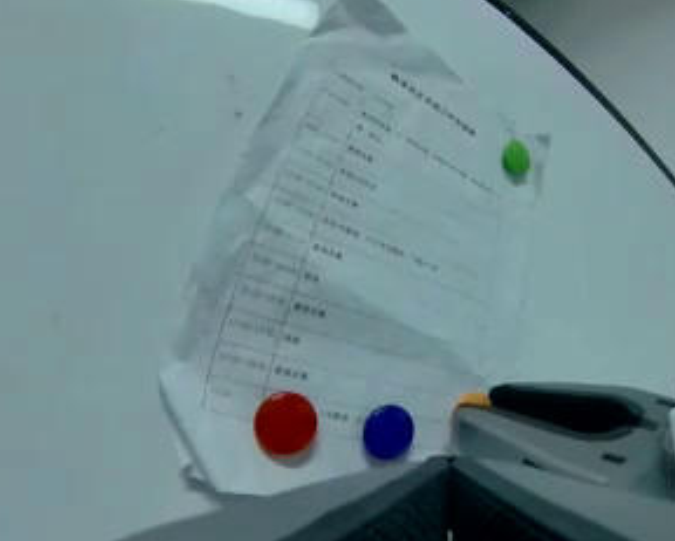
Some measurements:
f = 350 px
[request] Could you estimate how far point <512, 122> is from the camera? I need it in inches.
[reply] 10.4 in
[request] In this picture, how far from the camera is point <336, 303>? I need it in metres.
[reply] 0.186 m
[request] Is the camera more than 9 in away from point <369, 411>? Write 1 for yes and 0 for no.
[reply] 0
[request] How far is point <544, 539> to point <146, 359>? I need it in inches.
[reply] 6.4 in
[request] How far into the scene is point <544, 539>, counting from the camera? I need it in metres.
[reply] 0.052 m
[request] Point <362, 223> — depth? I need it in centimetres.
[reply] 20.0 cm
